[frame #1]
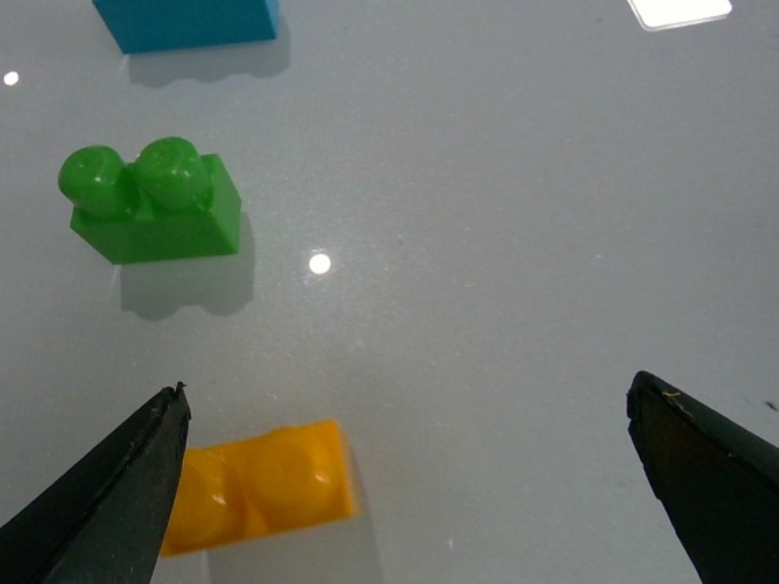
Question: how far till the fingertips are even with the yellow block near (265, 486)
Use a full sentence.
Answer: Measured along the approach axis, the fingertips are short of the yellow block near (265, 486) by 3.1 centimeters.

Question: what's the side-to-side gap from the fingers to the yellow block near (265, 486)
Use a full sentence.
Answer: Centering the tool tip on the yellow block near (265, 486) calls for a sideways translation of 3.2 centimeters to the left.

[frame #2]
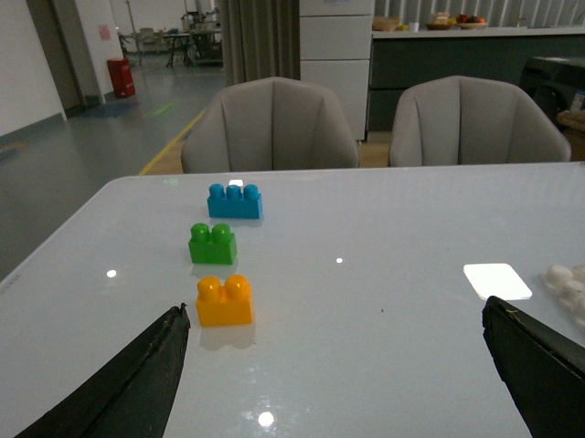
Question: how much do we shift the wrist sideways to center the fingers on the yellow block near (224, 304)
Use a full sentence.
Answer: The lateral move that lines the hand up with the yellow block near (224, 304) is 8.7 centimeters to the left.

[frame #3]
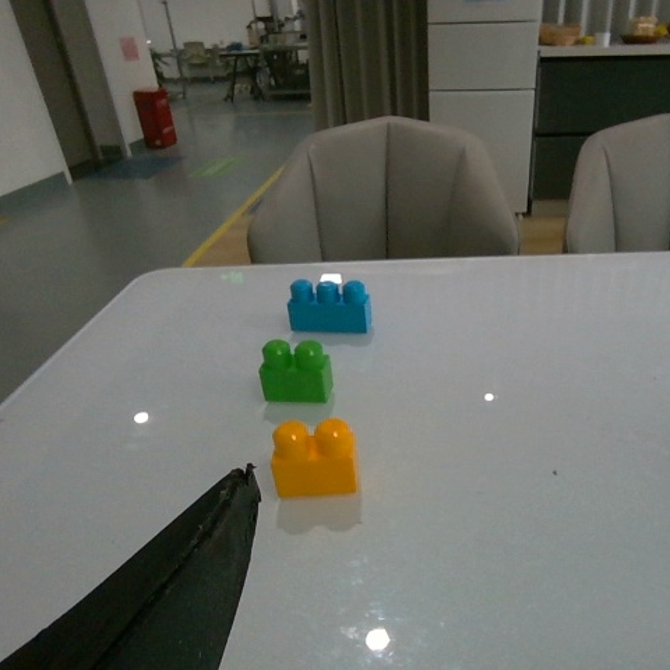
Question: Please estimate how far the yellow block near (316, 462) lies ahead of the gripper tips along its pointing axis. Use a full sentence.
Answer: The along-axis distance from the fingertips to the yellow block near (316, 462) works out to 24.5 centimeters.

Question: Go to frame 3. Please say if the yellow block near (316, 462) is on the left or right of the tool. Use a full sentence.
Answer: With respect to the fingers, the yellow block near (316, 462) is located on the left.

